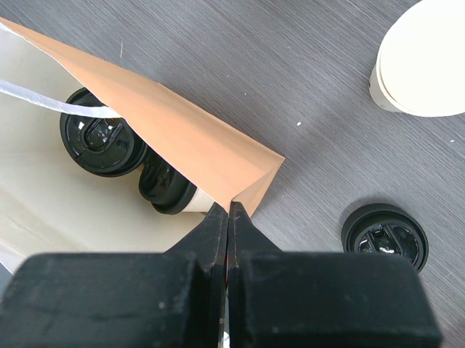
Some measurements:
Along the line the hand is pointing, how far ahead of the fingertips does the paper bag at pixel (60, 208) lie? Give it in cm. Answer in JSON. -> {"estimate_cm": 4.5}
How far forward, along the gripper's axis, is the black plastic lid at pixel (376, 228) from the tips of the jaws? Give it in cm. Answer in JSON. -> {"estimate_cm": 7.3}
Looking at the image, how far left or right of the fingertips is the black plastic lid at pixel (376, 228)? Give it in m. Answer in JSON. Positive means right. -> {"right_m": 0.160}
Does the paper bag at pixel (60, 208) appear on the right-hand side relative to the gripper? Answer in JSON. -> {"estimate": false}
